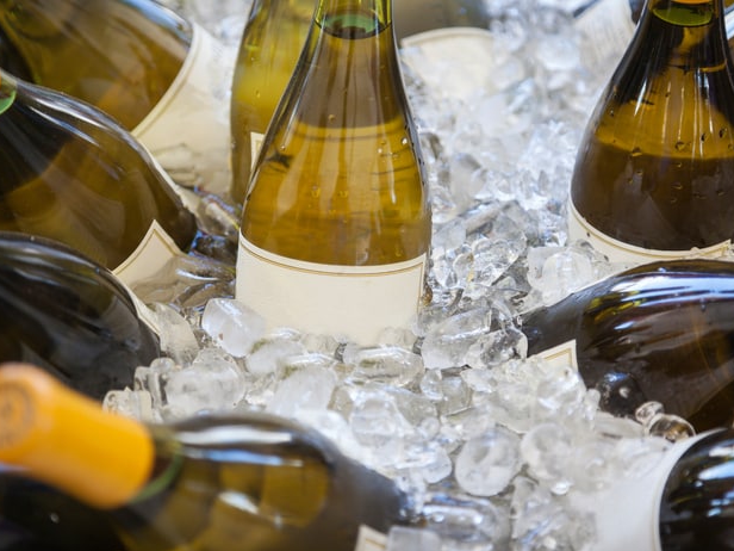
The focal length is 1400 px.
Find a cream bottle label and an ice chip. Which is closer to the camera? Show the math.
Cream bottle label: pixel (329, 293), depth ≈ 62.6 cm
Ice chip: pixel (464, 524), depth ≈ 54.1 cm
Compare the depths: 54.1 < 62.6
Answer: ice chip
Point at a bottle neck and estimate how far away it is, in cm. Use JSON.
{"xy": [58, 435], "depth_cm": 40.9}
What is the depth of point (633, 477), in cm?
54.2
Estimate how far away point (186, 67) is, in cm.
77.9
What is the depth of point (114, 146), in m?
0.683
